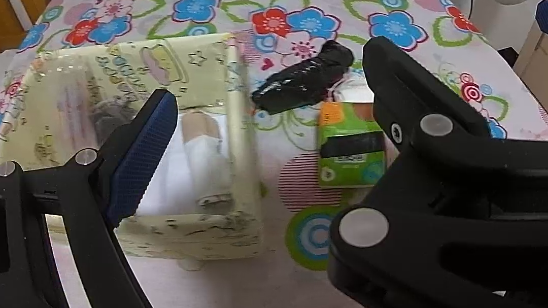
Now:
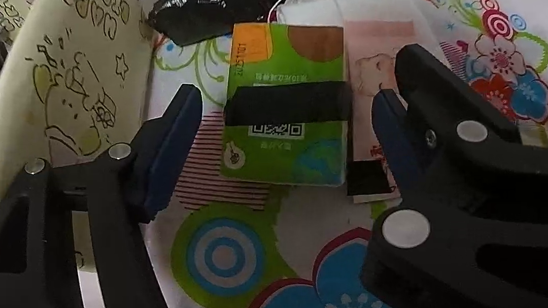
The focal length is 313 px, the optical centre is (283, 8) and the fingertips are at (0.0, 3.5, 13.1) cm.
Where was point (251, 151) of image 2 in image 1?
[338, 170]
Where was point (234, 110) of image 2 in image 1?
[325, 150]
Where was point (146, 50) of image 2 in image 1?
[251, 118]
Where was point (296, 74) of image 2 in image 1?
[358, 129]
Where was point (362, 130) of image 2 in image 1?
[390, 156]
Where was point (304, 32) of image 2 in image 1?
[360, 106]
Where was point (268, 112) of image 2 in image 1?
[344, 149]
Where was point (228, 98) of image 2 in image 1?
[320, 144]
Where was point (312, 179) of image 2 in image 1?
[370, 182]
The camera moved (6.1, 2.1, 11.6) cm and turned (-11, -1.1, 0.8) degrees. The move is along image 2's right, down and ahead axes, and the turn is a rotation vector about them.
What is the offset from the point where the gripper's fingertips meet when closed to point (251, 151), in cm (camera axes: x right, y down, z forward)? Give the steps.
Match in image 1: (338, 170)
Lens distortion: too large to triangulate
Depth by eye ≈ 12.1 cm
Right of the camera ≈ -1.3 cm
Down from the camera ≈ 6.0 cm
From the fingertips = (right, down, depth) - fingertips = (-1.3, 6.0, 12.1) - (0.0, 3.5, 13.1) = (-1.3, 2.5, -1.0) cm
Between the fingers? no
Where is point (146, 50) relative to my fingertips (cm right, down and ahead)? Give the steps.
Match in image 1: (251, 118)
Lens distortion: too large to triangulate
Depth by eye ≈ 17.8 cm
Right of the camera ≈ -8.4 cm
Down from the camera ≈ 2.6 cm
From the fingertips = (right, down, depth) - fingertips = (-8.4, 2.6, 17.8) - (0.0, 3.5, 13.1) = (-8.4, -0.9, 4.7) cm
Between the fingers? no
